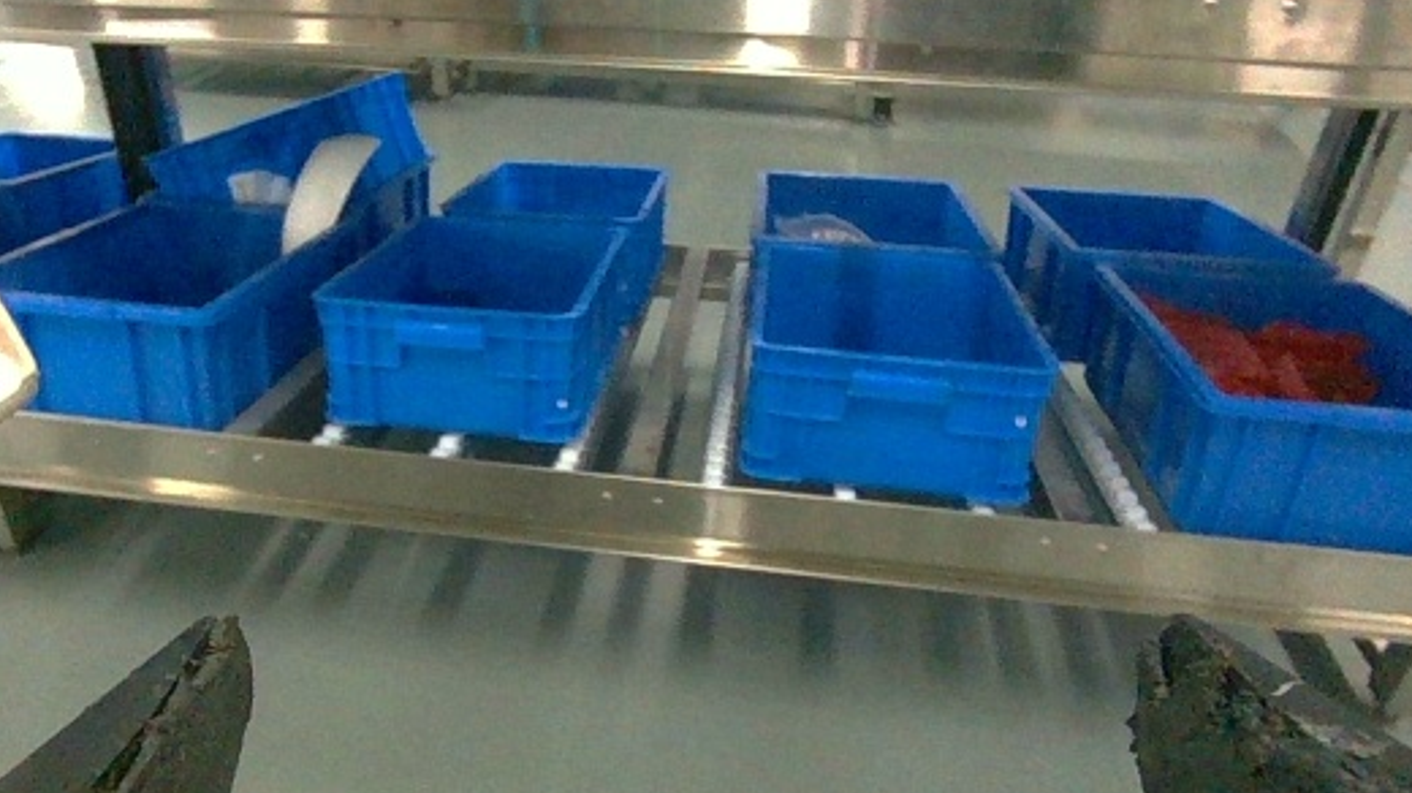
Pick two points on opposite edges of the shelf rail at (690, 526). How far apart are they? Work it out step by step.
Real size ≈ 9.1 cm
Edge pixels: (687, 563), (695, 484)
Apparent size = √((695 - 687)² + (563 - 484)²) = 79 px
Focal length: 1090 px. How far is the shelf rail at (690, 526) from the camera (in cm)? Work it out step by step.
Depth = focal length × real size / apparent size = 1090 × 9.1 / 79 = 125.6 cm
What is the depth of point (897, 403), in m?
1.16
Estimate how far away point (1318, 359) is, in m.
1.34
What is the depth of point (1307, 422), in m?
1.05
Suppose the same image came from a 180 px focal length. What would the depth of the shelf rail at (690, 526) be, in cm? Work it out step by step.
Depth = focal length × real size / apparent size = 180 × 9.1 / 79 = 20.7 cm
